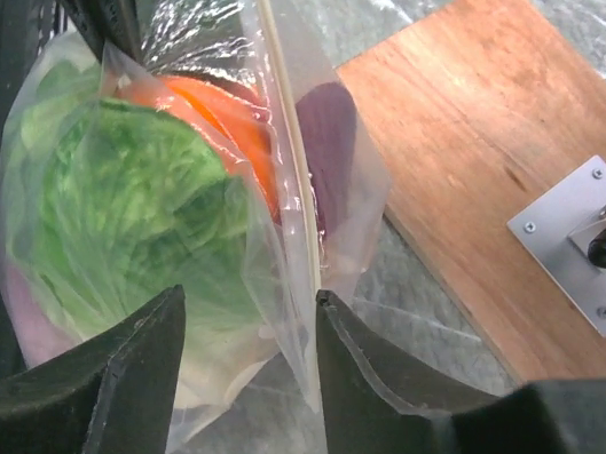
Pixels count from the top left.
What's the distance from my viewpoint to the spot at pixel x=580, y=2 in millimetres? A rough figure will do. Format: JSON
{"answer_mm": 462}

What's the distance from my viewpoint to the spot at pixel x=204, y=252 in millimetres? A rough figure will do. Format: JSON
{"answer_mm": 152}

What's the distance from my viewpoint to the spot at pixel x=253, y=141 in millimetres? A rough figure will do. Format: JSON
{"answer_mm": 160}

